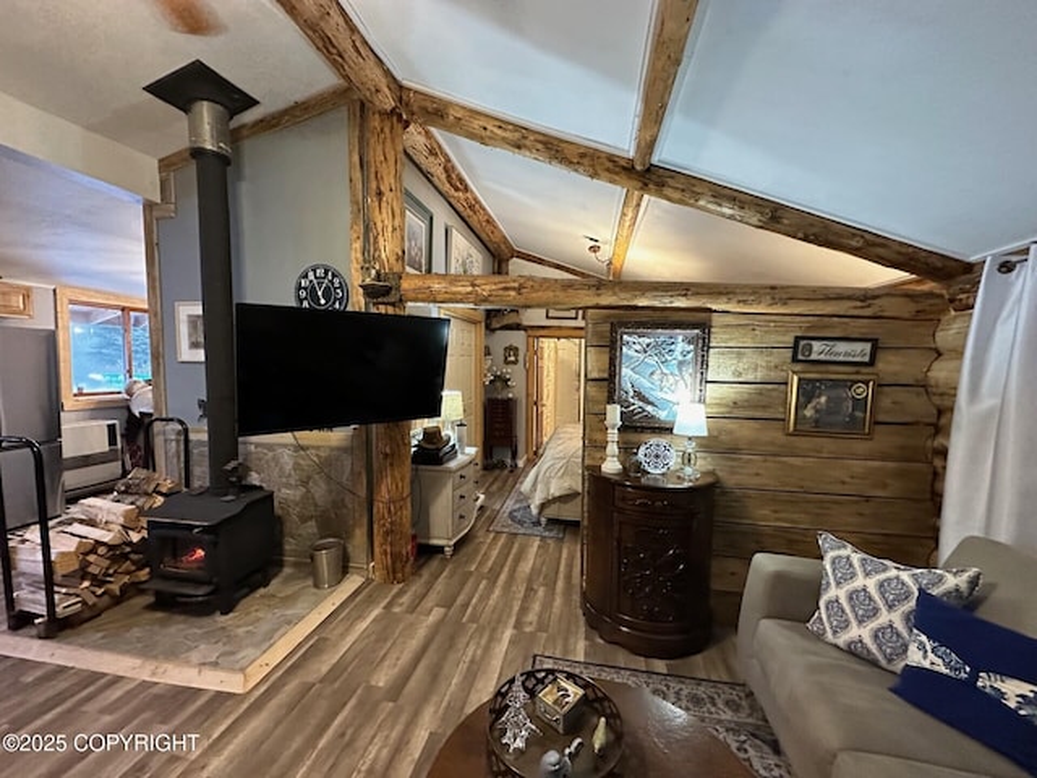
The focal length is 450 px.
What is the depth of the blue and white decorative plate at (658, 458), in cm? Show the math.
Endpoints: (635, 456), (676, 456)
Actual size ≈ 23.6 cm
Size in the image = 676 - 635 = 41 px
Depth = focal length · actual size / size in the image = 450 · 23.6 / 41 = 259.0 cm
